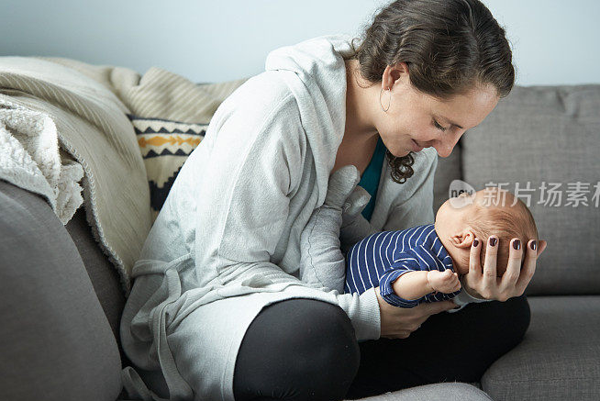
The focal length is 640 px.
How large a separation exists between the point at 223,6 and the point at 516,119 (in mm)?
948

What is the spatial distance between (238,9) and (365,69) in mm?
909

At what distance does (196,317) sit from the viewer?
108 centimetres

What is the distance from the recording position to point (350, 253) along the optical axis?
1.29m

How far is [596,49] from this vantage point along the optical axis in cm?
209

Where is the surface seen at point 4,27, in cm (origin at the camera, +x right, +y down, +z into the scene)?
(-92, -54, 196)

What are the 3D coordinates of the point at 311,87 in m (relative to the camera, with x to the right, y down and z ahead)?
(0.02, -0.21, 1.22)

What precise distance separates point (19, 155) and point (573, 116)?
1.43 metres

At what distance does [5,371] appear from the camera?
70 cm

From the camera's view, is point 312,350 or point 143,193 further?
point 143,193

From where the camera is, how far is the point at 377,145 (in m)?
1.42

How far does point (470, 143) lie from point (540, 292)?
0.44 meters

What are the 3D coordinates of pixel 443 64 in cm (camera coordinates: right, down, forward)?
(25, -24, 111)

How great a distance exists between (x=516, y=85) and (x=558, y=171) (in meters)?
0.31

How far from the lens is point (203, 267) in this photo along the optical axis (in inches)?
45.8

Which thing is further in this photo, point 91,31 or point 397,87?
point 91,31

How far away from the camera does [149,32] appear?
201cm

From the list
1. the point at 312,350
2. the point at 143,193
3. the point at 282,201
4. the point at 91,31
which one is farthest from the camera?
the point at 91,31

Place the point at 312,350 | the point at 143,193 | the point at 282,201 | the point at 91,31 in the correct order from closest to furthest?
the point at 312,350
the point at 282,201
the point at 143,193
the point at 91,31

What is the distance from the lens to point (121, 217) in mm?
1290

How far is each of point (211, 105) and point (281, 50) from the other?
17.2 inches

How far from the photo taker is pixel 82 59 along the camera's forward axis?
2.01 meters

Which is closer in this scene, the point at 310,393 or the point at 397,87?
the point at 310,393
